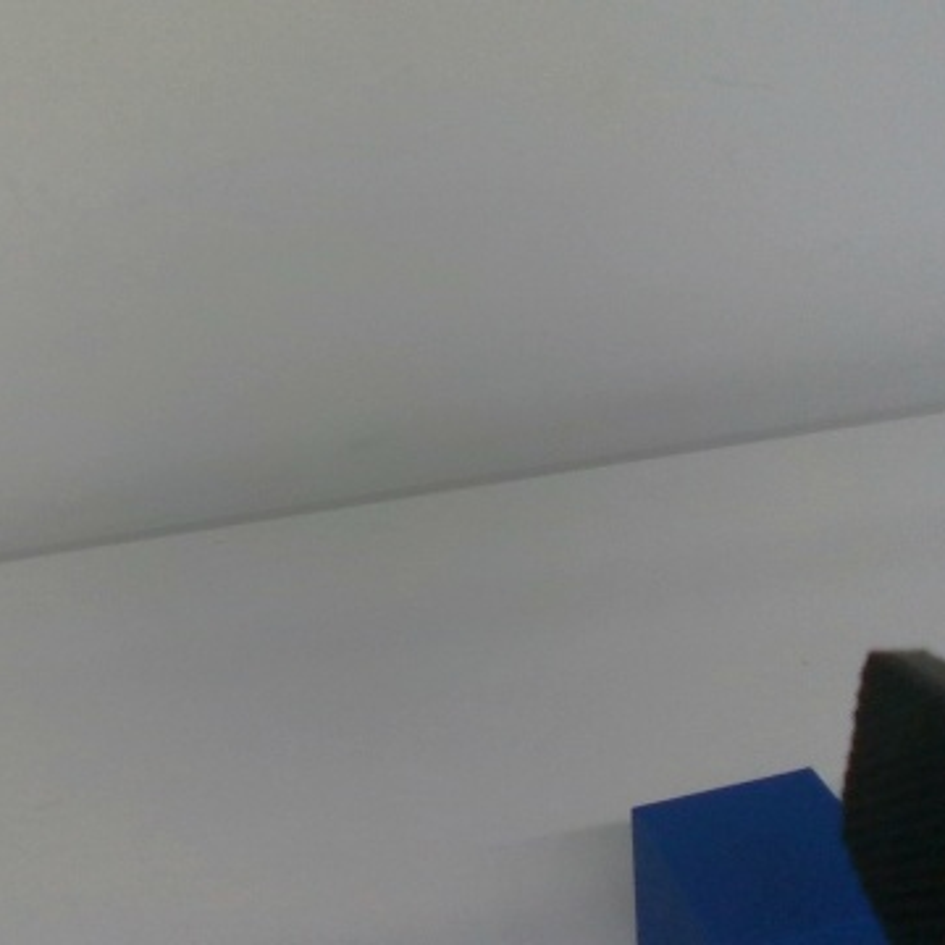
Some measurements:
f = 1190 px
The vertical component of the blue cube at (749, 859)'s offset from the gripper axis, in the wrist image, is 11.6 centimeters down.
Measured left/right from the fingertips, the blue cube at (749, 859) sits 9.2 centimeters to the right.
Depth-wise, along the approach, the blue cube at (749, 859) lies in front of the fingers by 12.4 centimeters.
